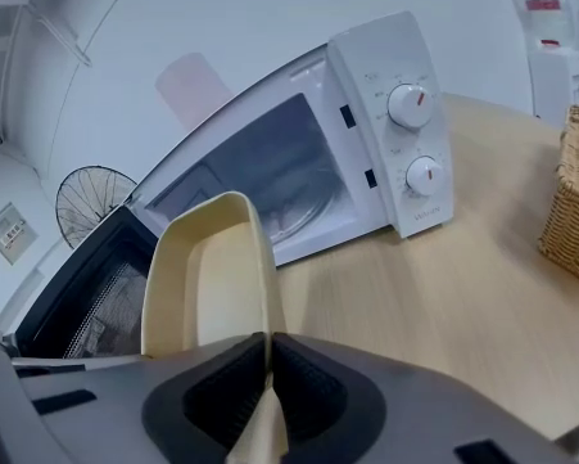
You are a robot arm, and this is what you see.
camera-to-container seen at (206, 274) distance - 17.9 cm
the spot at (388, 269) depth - 24.6 cm
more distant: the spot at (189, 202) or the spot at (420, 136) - The spot at (189, 202)
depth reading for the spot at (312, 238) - 30.3 cm
